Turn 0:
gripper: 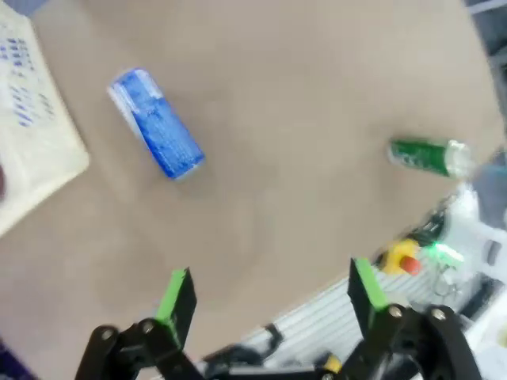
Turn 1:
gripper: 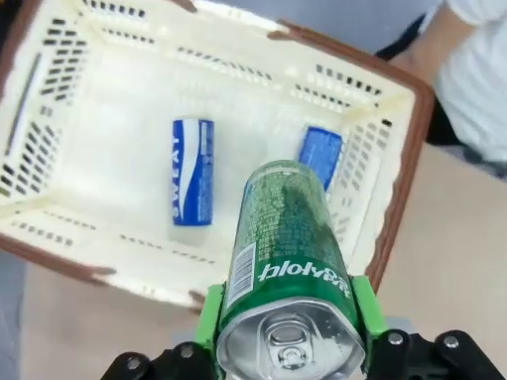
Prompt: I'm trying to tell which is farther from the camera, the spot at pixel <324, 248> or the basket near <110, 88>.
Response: the basket near <110, 88>

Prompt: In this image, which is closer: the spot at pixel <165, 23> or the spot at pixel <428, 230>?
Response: the spot at pixel <165, 23>

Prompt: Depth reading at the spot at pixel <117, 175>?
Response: 18.3 inches

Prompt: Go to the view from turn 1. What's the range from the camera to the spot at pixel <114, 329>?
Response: 18.8 inches

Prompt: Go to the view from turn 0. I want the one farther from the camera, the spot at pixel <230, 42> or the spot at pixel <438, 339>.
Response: the spot at pixel <230, 42>

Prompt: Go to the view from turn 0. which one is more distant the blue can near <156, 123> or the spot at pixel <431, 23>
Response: the spot at pixel <431, 23>

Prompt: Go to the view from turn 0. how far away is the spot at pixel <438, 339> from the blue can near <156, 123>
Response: 12.3 inches

